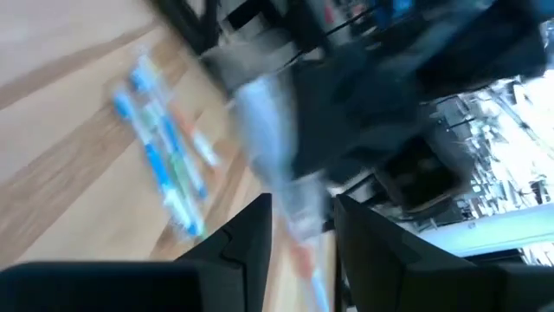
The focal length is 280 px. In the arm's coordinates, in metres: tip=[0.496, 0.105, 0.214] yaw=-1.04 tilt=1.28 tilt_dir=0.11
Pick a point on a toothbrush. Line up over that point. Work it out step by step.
Toothbrush: at (174, 203)
Where the gripper would land: (47, 295)
Gap right in the picture ≈ 0.081 m
Gap up in the picture ≈ 0.120 m
Picture right, in the arm's axes = (cos(yaw), sin(yaw)) = (cos(-1.04), sin(-1.04)) = (0.506, -0.862)
Picture up, in the arm's axes = (-sin(yaw), cos(yaw)) = (0.862, 0.506)
Move = gap right · picture right + gap up · picture up = 0.081 · (0.506, -0.862) + 0.120 · (0.862, 0.506) = (0.144, -0.009) m
New position = tip + move = (0.496, 0.105) + (0.144, -0.009) = (0.640, 0.096) m
Length of the move = √(0.144² + (-0.009)²) = 0.144 m
Already lined up (within 0.02 m)? 0.144 ≥ 0.02, so no
